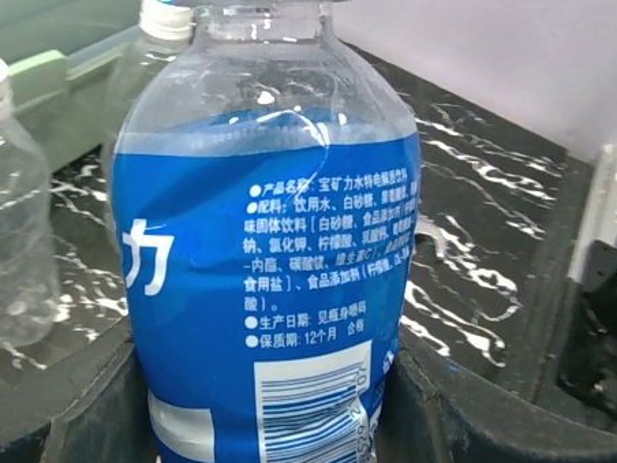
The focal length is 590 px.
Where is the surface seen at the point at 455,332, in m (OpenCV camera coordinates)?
(0.125, 0.087, 0.511)

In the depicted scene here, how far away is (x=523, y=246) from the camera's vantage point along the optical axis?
0.61 metres

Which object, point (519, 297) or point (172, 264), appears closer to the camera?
point (172, 264)

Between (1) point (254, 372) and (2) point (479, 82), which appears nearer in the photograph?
(1) point (254, 372)

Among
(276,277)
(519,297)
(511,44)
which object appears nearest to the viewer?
(276,277)

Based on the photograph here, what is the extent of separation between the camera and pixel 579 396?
0.50 meters

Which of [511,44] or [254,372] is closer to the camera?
[254,372]

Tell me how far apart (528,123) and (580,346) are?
13.93 inches

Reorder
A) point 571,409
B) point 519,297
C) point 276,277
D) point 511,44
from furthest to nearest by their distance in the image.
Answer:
point 511,44
point 519,297
point 571,409
point 276,277

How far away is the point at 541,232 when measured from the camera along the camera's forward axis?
0.63 metres

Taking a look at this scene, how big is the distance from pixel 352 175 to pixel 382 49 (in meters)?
0.76

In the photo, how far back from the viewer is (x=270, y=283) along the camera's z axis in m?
0.09

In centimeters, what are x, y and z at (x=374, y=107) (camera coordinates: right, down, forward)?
(1.1, -2.0, 9.8)

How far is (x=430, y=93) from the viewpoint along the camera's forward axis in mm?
754

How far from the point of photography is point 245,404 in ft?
0.31

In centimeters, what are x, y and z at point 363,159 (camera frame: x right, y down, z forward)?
(0.8, -1.1, 9.2)

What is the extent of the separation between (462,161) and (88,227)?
16.18 inches

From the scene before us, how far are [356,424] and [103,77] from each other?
0.44 m

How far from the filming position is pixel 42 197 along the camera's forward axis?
0.33 m

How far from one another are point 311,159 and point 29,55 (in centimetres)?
40.2

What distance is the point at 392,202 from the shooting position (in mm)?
97

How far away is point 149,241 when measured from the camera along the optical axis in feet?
0.30

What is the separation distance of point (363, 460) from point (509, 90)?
0.74 metres
